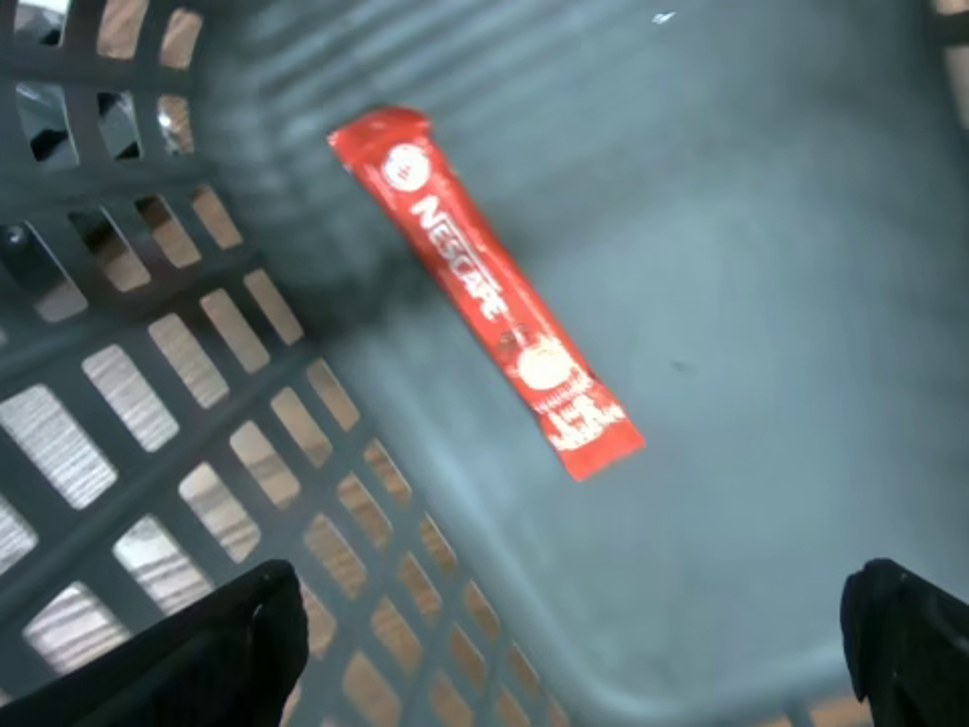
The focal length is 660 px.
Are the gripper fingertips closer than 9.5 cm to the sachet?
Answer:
No
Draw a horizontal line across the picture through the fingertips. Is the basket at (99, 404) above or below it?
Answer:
Above
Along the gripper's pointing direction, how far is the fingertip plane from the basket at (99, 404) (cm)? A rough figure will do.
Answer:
6 cm
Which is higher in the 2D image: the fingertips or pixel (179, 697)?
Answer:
The fingertips
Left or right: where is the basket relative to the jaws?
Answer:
Left
